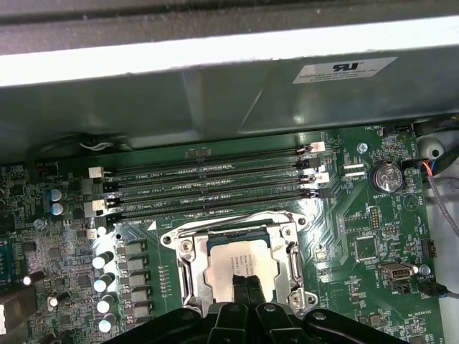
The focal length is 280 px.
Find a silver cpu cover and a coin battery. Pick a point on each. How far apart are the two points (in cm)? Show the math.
Silver cpu cover: pixel (188, 266), depth ≈ 18.8 cm
Coin battery: pixel (388, 176), depth ≈ 20.1 cm
Gap in the image plane ≈ 15.3 cm
Depth gap = 20.1 - 18.8 = 1.3 cm
Distance = sqrt(gap in the image plane^2 + depth gap^2) = sqrt(15.3^2 + 1.3^2) = 15.4 cm
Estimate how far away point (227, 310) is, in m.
0.11
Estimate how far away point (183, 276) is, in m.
0.19
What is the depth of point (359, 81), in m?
0.11
